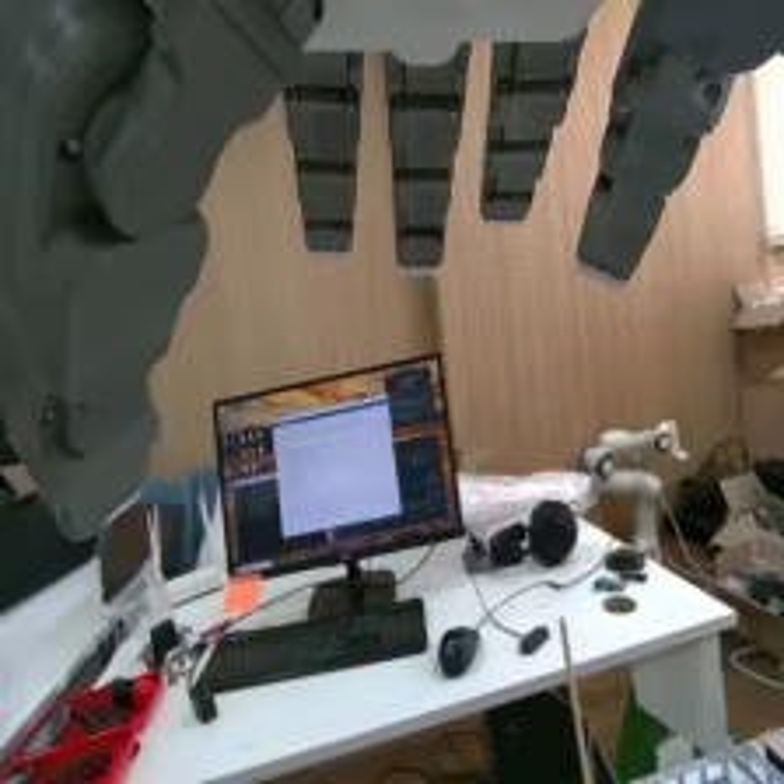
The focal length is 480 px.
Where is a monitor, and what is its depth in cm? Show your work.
Pixel: (341, 470)
Edges: (223, 488), (452, 461)
Size in pixels = √((452 - 223)² + (488 - 461)²) = 231 px
True size ≈ 51.6 cm
Distance from the camera = focal length × true size / size in pixels = 480 × 51.6 / 231 = 107.2 cm
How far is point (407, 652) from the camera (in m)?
0.86
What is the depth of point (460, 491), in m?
1.14
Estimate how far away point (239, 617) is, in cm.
110.3
